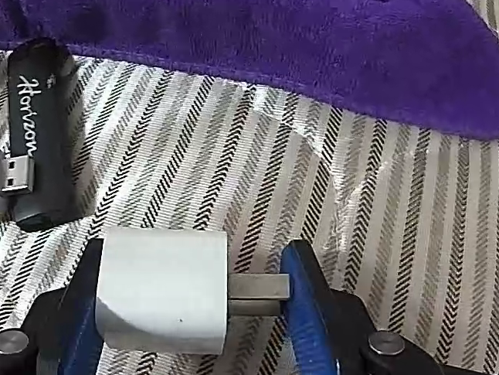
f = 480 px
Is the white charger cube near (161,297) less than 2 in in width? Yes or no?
yes
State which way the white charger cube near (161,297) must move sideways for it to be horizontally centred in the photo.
right
